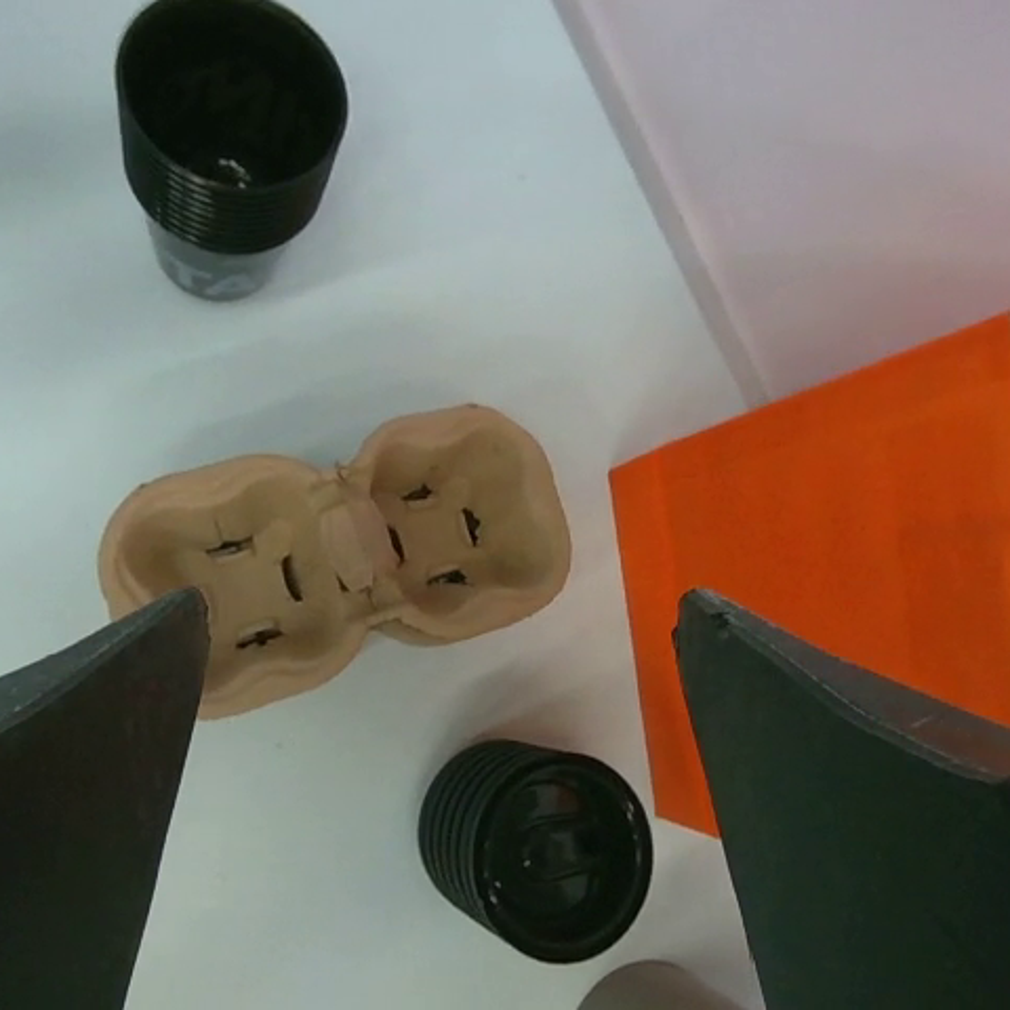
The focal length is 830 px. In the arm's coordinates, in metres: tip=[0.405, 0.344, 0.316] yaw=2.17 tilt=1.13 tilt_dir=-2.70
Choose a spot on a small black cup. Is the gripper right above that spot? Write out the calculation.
Small black cup: at (531, 832)
Where the gripper would land: (280, 653)
Error right in the picture ≈ 0.123 m
Error up in the picture ≈ -0.080 m
Picture right, in the arm's axes = (cos(yaw), sin(yaw)) = (cos(2.17), sin(2.17)) = (-0.564, 0.826)
Picture up, in the arm's axes = (-sin(yaw), cos(yaw)) = (-0.826, -0.564)
Move = error right × picture right + error up × picture up = 0.123 × (-0.564, 0.826) + (-0.080) × (-0.826, -0.564) = (-0.003, 0.147) m
Goal = tip + move = (0.405, 0.344) + (-0.003, 0.147) = (0.402, 0.491) m
Distance to move = √((-0.003)² + 0.147²) = 0.147 m
Lined up (within 0.02 m)? 0.147 ≥ 0.02, so no
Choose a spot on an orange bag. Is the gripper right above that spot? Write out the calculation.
Orange bag: at (863, 510)
Where the gripper would land: (280, 653)
Error right in the picture ≈ 0.205 m
Error up in the picture ≈ 0.052 m
Picture right, in the arm's axes = (cos(yaw), sin(yaw)) = (cos(2.17), sin(2.17)) = (-0.564, 0.826)
Picture up, in the arm's axes = (-sin(yaw), cos(yaw)) = (-0.826, -0.564)
Move = error right × picture right + error up × picture up = 0.205 × (-0.564, 0.826) + 0.052 × (-0.826, -0.564) = (-0.159, 0.140) m
Goal = tip + move = (0.405, 0.344) + (-0.159, 0.140) = (0.246, 0.484) m
Distance to move = √((-0.159)² + 0.140²) = 0.212 m
Lined up (within 0.02 m)? 0.212 ≥ 0.02, so no
